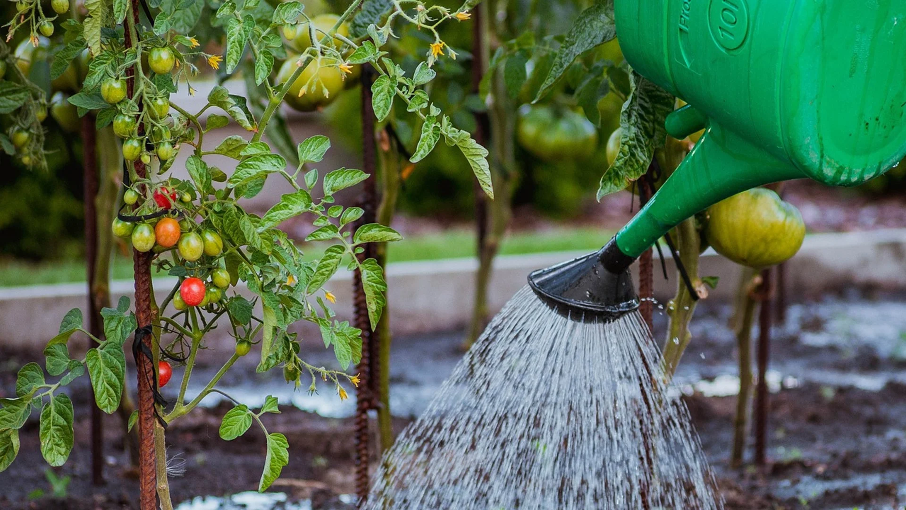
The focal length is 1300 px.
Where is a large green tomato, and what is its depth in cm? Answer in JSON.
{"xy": [755, 228], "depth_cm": 122.8}
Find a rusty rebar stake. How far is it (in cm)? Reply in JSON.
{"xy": [360, 299], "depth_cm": 137.9}
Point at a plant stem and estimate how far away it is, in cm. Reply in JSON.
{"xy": [743, 360], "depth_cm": 166.9}
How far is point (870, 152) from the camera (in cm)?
97.2
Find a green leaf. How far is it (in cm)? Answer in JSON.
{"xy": [638, 133], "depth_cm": 115.7}
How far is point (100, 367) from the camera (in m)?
1.05
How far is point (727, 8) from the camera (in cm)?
96.5
